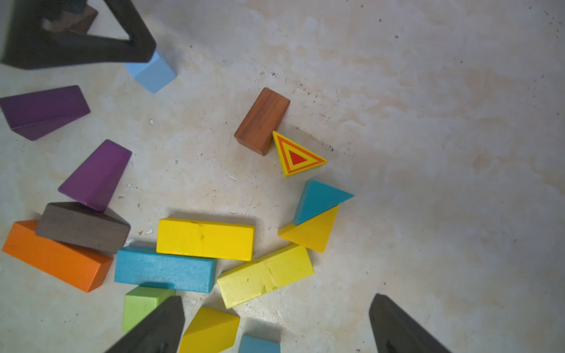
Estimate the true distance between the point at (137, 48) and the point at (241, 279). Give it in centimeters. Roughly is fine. 18 cm
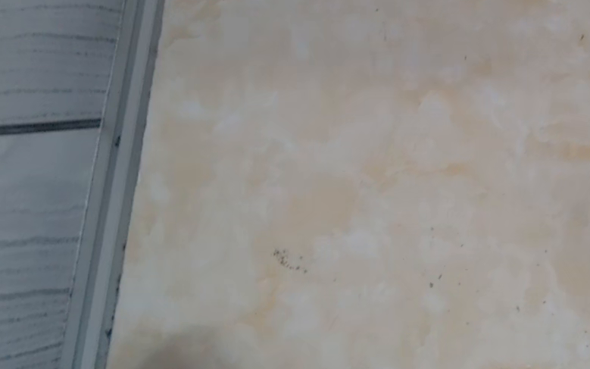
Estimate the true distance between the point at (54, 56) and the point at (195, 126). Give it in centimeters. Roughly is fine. 12 cm
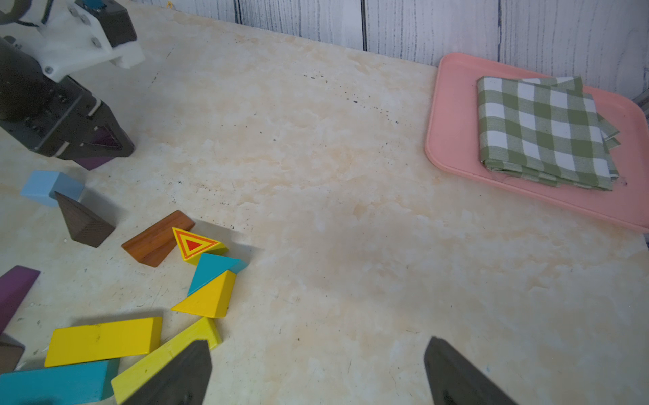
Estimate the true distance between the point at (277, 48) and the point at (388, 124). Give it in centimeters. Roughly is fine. 22 cm
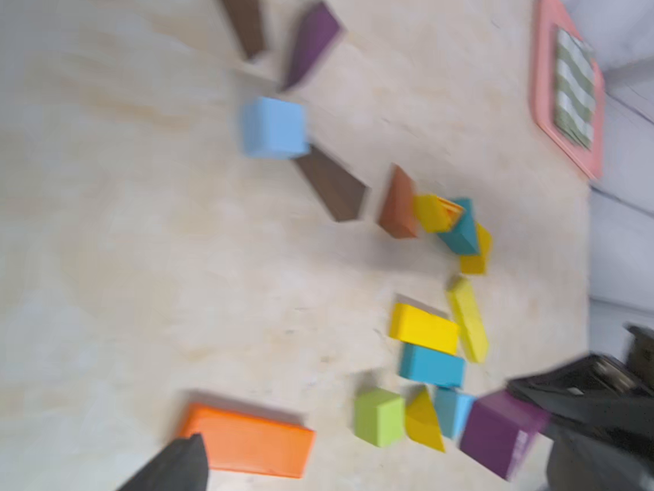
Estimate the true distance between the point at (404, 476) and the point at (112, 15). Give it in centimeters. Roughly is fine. 39 cm
